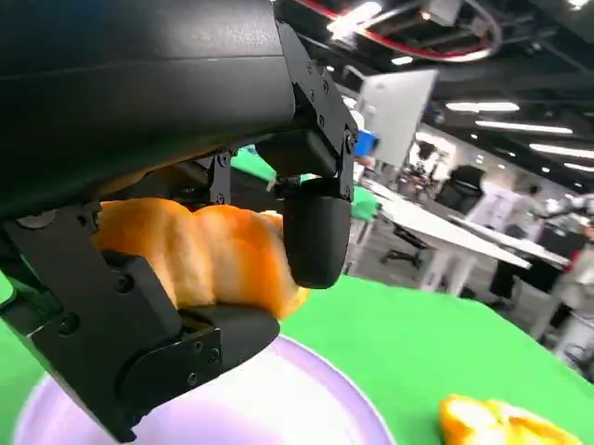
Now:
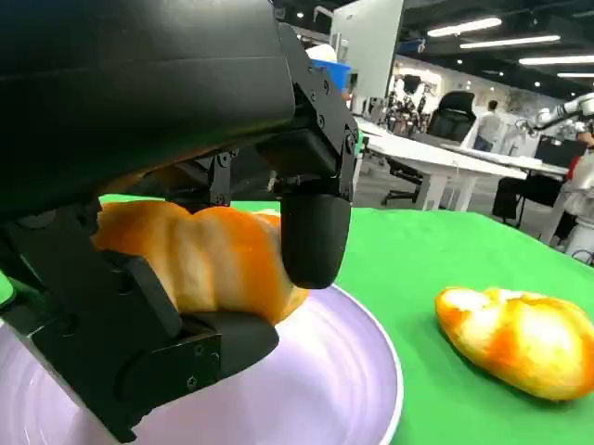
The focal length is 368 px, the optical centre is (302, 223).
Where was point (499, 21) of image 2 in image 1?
[517, 107]
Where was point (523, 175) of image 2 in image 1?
[525, 264]
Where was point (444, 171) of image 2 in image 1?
[448, 246]
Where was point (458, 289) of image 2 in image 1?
[463, 399]
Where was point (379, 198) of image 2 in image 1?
[379, 255]
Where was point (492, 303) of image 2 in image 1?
[496, 422]
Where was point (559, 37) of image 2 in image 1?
[570, 131]
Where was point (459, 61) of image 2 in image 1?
[474, 136]
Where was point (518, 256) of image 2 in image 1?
[517, 358]
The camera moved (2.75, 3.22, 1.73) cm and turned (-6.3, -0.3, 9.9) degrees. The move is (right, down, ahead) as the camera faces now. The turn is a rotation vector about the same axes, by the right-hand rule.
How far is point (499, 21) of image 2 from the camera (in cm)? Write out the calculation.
Match in image 1: (517, 107)
Lens distortion: small
With the camera's turn undone = (517, 107) rotated by (6.3, 0.3, -9.9) degrees = (502, 22)
Disparity in x = 502 - 499 = 3 px, too small to triangulate
Estimated depth ≈ 504.7 cm
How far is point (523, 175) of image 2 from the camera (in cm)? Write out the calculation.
Match in image 1: (525, 264)
Lens distortion: small
With the camera's turn undone = (525, 264) rotated by (6.3, 0.3, -9.9) degrees = (528, 184)
Disparity in y = 184 - 175 = 9 px, too small to triangulate
Estimated depth ≈ 130.5 cm
